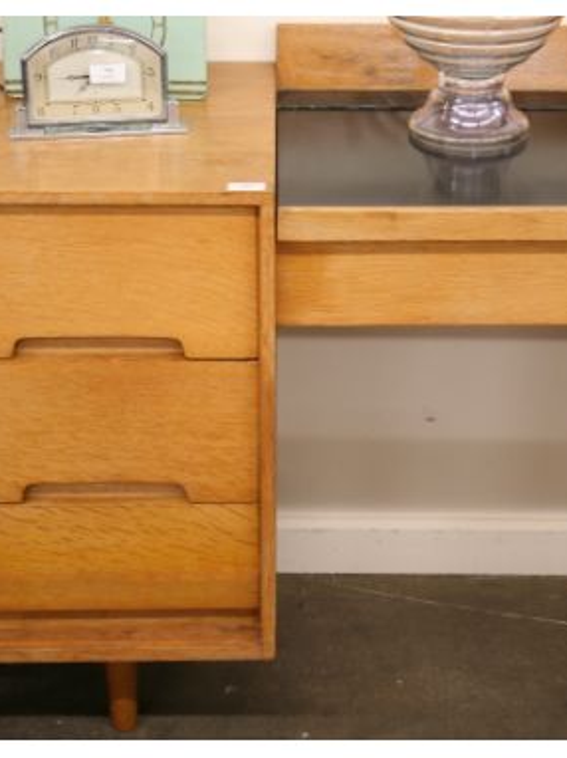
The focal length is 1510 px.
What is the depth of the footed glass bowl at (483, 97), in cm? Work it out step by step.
Edges: (389, 20), (561, 20)
True size ≈ 20.0 cm
Apparent size = 561 - 389 = 172 px
Distance = focal length * true size / apparent size = 1510 * 20.0 / 172 = 175.6 cm
